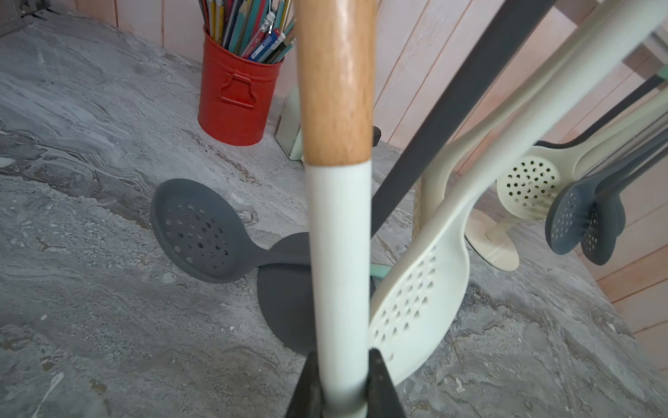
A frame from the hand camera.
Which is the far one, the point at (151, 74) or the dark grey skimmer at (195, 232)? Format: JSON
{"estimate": "point at (151, 74)"}

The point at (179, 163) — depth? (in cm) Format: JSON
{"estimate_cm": 33.1}

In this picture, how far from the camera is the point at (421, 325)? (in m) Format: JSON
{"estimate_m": 0.204}

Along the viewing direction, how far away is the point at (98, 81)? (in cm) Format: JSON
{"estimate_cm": 35.9}

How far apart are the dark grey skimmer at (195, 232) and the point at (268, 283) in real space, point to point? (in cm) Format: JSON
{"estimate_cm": 8.0}

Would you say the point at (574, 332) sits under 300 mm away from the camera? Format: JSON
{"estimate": false}

